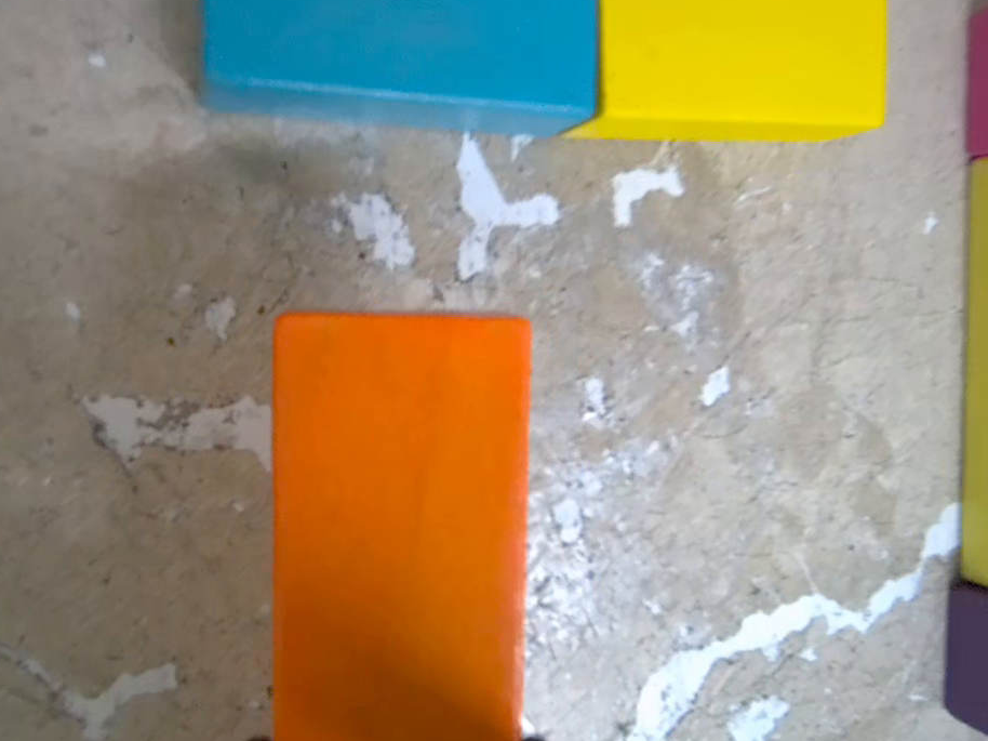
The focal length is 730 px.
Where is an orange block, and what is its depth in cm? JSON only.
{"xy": [398, 393], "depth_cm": 7.9}
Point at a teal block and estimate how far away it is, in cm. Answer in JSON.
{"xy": [398, 0], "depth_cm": 10.2}
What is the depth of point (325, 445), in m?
0.079
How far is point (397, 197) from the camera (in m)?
0.120
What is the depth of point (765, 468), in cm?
14.9
